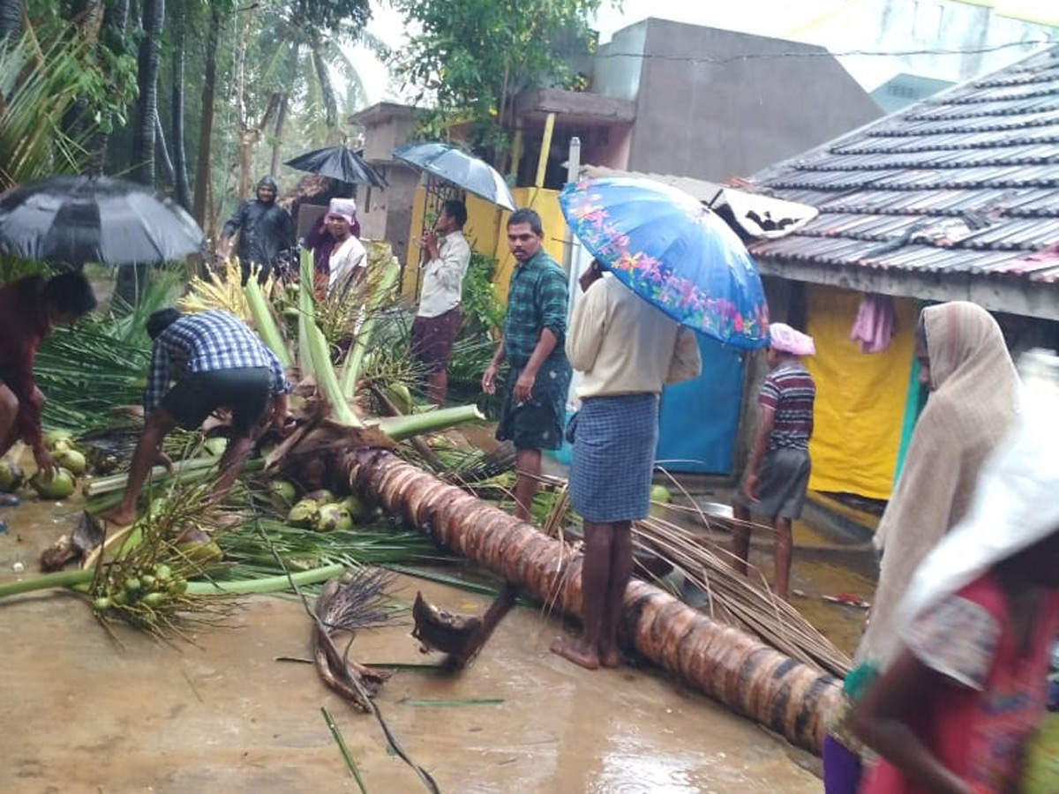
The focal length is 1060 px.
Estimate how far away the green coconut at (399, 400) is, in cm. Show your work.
Opposite edges: (390, 384), (412, 411)
True size ~ 23.3 cm
Size in the image = sqrt((412 - 390)**2 + (411 - 384)**2) = 35 px
Distance from the camera = focal length * true size / size in the image = 1060 * 23.3 / 35 = 705.7 cm
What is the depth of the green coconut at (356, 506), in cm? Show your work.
Opposite edges: (347, 496), (366, 519)
True size ~ 16.3 cm
Size in the image = sqrt((366 - 347)**2 + (519 - 496)**2) = 30 px
Distance from the camera = focal length * true size / size in the image = 1060 * 16.3 / 30 = 575.9 cm
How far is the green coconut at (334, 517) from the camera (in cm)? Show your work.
Opposite edges: (315, 521), (352, 521)
True size ~ 19.6 cm
Size in the image = 352 - 315 = 37 px
Distance from the camera = focal length * true size / size in the image = 1060 * 19.6 / 37 = 561.5 cm
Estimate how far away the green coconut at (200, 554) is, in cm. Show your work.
Opposite edges: (183, 556), (221, 549)
True size ~ 16.2 cm
Size in the image = sqrt((221 - 183)**2 + (556 - 549)**2) = 39 px
Distance from the camera = focal length * true size / size in the image = 1060 * 16.2 / 39 = 440.3 cm
